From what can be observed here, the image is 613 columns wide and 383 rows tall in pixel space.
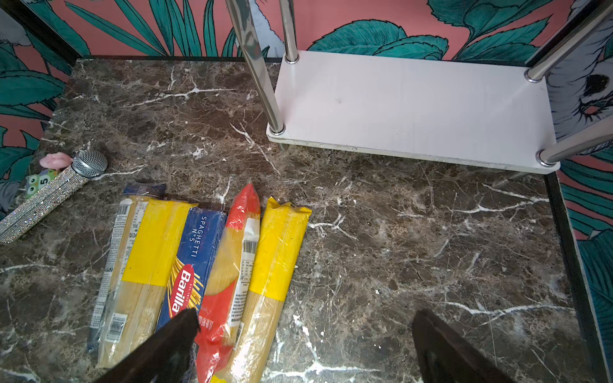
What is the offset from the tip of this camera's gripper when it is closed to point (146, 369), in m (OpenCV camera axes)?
(-0.049, 0.000, -0.027)

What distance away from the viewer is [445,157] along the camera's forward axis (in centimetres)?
36.8

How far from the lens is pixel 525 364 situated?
333mm

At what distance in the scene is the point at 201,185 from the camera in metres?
0.45

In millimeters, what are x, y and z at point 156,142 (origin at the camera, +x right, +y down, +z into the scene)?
(-337, -120, 489)

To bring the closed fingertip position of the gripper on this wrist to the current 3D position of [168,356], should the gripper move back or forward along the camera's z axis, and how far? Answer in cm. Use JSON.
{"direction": "back", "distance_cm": 1.7}

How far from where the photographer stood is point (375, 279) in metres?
0.38

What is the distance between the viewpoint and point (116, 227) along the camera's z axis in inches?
15.87

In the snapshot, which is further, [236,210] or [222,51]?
[222,51]

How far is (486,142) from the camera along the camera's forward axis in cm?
37.0

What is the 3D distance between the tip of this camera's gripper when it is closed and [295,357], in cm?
32.6

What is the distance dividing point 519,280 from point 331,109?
16.90 inches

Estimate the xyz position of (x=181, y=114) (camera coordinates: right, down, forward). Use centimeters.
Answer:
(-29.0, -18.6, 50.7)

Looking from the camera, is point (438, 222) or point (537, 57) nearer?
point (438, 222)

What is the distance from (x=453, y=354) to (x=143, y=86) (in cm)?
72.1

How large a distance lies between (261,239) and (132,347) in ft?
0.82

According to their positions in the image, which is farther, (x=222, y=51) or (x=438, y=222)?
(x=222, y=51)

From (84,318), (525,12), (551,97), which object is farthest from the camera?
(551,97)

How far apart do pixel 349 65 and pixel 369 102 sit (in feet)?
0.30

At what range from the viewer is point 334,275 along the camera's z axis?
0.39 meters

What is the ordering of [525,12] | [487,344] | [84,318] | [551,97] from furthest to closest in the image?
1. [551,97]
2. [525,12]
3. [84,318]
4. [487,344]

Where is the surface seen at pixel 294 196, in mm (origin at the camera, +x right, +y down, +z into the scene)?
(-20, -3, 434)

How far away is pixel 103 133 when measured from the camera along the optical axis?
0.51 meters

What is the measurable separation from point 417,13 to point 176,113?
57.1 cm

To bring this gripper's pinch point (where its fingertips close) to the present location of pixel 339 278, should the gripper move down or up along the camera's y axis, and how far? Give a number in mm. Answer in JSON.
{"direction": "down", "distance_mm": 83}

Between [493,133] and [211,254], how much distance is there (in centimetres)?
53.4

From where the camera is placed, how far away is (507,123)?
0.38 metres
